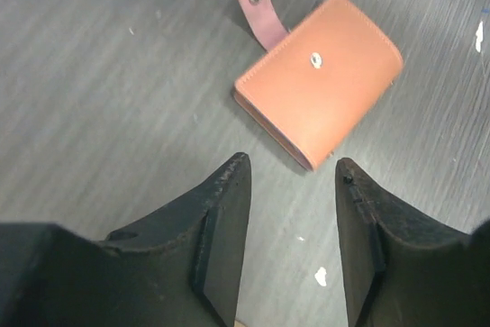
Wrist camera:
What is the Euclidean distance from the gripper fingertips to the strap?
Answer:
152 mm.
